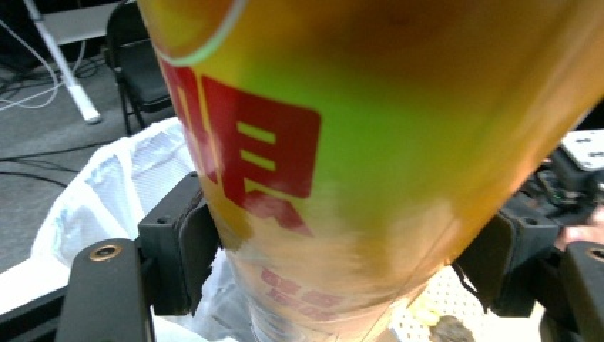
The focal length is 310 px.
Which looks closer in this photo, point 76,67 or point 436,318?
point 436,318

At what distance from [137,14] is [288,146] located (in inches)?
43.21

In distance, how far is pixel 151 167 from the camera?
0.28 meters

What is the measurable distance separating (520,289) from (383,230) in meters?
0.05

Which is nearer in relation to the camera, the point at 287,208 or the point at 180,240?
the point at 287,208

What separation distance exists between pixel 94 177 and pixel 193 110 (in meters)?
0.24

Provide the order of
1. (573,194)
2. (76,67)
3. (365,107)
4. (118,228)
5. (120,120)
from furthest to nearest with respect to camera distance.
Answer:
(76,67)
(120,120)
(573,194)
(118,228)
(365,107)

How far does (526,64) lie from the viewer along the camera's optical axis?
0.03 m

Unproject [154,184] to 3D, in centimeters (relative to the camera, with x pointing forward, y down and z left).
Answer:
(29.3, 1.3, 14.0)

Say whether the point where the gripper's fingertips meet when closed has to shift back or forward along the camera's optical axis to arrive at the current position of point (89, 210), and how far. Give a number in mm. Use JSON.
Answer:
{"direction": "forward", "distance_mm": 119}

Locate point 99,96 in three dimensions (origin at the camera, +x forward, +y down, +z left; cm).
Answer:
(177.5, -43.4, 117.5)

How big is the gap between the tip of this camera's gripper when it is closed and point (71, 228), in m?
0.20

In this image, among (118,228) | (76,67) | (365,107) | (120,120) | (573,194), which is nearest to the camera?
(365,107)

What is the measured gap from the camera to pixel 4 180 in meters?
1.35

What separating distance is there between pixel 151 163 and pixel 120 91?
105.9cm

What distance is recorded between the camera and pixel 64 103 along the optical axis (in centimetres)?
171.3

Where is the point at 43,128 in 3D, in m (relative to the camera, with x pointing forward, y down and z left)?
(1.572, -0.217, 1.327)

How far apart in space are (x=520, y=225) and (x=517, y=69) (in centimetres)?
5.2

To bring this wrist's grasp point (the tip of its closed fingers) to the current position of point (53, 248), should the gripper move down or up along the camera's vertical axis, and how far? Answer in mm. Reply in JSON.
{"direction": "down", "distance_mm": 43}

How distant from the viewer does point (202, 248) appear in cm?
8.1

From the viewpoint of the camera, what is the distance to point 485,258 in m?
0.08

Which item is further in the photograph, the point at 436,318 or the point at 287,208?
the point at 436,318

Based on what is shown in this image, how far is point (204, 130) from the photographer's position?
47 millimetres

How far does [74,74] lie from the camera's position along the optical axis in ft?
6.22

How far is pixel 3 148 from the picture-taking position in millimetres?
1461

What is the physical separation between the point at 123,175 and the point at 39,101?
198.9 centimetres

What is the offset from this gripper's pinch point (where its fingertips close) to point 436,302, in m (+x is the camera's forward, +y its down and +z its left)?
(0.247, 0.147, -0.148)
